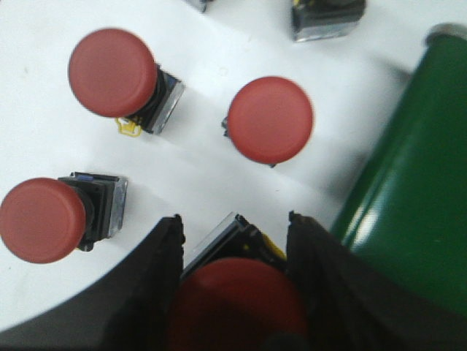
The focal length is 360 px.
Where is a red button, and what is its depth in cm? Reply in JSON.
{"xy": [112, 72], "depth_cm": 15.6}
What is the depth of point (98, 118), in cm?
23.1
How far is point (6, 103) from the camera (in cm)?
23.2
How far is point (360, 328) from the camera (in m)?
0.073
